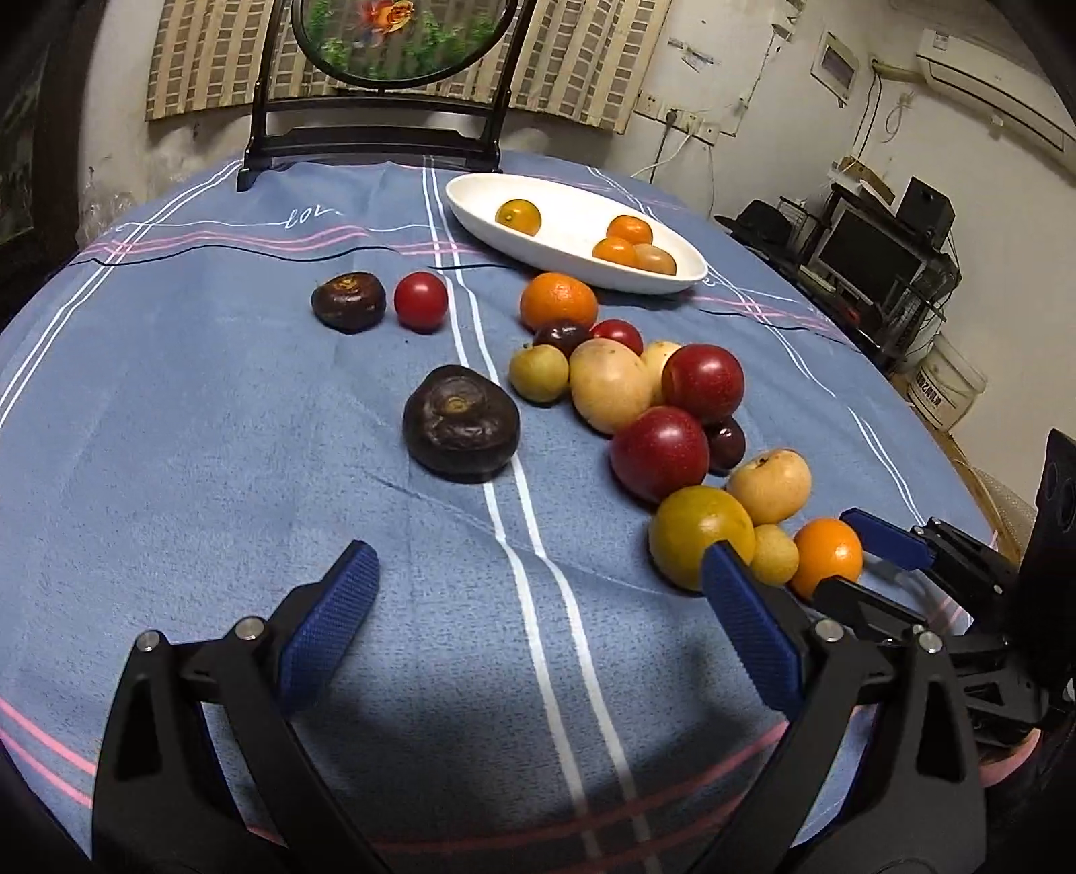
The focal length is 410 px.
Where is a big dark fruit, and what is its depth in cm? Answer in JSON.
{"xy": [461, 431], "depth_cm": 14.8}
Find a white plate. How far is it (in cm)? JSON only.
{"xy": [579, 263], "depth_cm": 26.6}
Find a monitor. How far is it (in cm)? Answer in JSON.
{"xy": [868, 249], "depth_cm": 108.3}
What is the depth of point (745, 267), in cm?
49.9
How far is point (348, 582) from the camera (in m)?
0.092
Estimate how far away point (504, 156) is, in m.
0.619
